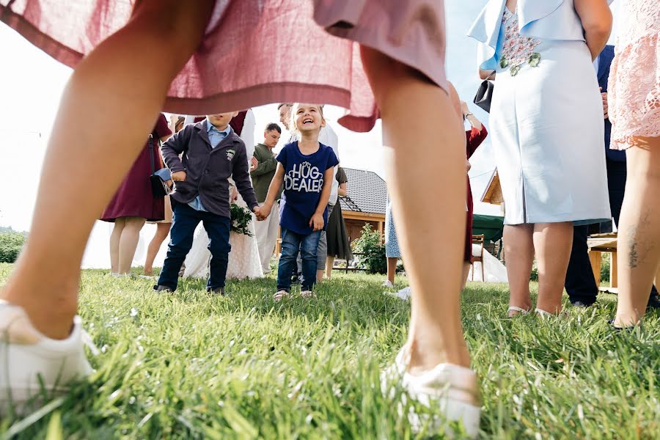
Question: What is the distance between the camera and the boy in dark jacket at pixel (204, 194)?
[A] 15.71m
[B] 7.56m
[C] 3.63m
[D] 32.67m
Answer: [C]

Question: Check the length of the smiling girl at pixel (302, 199).
[A] 0.73m
[B] 1.16m
[C] 0.47m
Answer: [B]

Question: Does the white lace dress at pixel (236, 256) fit in 1m of space side to side?
[A] No
[B] Yes
Answer: [B]

Question: I'd like to know the width of the smiling girl at pixel (302, 199).
[A] 0.05m
[B] 0.36m
[C] 0.10m
[D] 0.19m
Answer: [B]

Question: The boy in dark jacket at pixel (204, 194) less wide than 0.2m?
[A] No
[B] Yes
Answer: [A]

Question: Which is nearest the camera out of the smiling girl at pixel (302, 199) and the white lace dress at pixel (236, 256)?
[A] the smiling girl
[B] the white lace dress
Answer: [A]

Question: Range to the burgundy dress at pixel (469, 151)?
[A] 1.97m
[B] 3.95m
Answer: [B]

